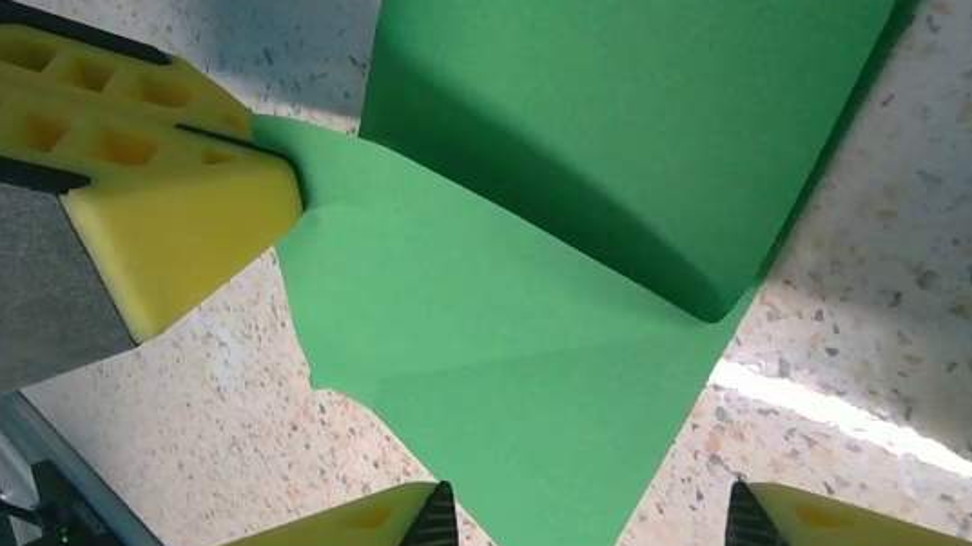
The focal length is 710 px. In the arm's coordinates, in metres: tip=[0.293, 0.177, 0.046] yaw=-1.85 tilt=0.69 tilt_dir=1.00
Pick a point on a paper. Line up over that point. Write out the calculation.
Paper: at (641, 9)
Going straight down, the gripper lands at: (730, 405)
Gap right in the picture ≈ -0.018 m
Gap up in the picture ≈ 0.066 m
Picture right, in the arm's axes = (cos(yaw), sin(yaw)) = (cos(-1.85), sin(-1.85)) = (-0.276, -0.961)
Picture up, in the arm's axes = (-sin(yaw), cos(yaw)) = (0.961, -0.276)
Move = gap right * picture right + gap up * picture up = -0.018 * (-0.276, -0.961) + 0.066 * (0.961, -0.276) = (0.068, -0.001) m
New position = tip + move = (0.293, 0.177) + (0.068, -0.001) = (0.361, 0.176) m
Length of the move = sqrt(0.068^2 + (-0.001)^2) = 0.068 m
Lined up before moving (within 0.02 m)? 0.068 >= 0.02, so no
